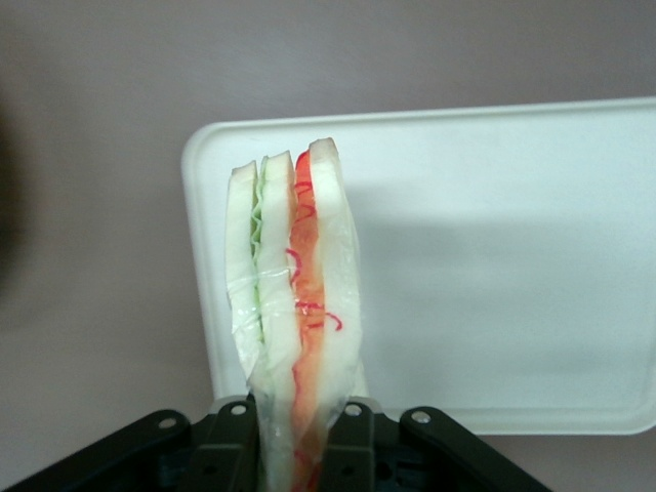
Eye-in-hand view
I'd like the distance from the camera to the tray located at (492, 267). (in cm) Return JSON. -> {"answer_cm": 30.9}
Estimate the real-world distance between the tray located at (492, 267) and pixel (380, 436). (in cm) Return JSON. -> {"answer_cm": 23.3}
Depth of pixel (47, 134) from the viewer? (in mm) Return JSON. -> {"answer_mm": 311}
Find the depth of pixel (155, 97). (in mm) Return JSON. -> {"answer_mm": 298}
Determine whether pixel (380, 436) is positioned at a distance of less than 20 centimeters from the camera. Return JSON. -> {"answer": true}
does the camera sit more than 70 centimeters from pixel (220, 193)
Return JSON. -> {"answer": false}
